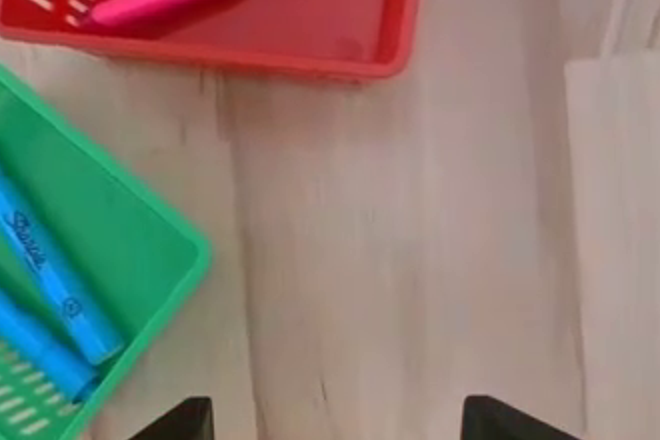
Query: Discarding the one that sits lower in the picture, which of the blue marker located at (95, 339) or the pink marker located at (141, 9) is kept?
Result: The pink marker.
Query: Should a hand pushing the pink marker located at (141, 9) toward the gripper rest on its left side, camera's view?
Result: Yes.
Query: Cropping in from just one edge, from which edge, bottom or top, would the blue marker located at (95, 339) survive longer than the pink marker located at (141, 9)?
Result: Top.
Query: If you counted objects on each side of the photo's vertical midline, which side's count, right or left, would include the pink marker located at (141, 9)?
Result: Left.
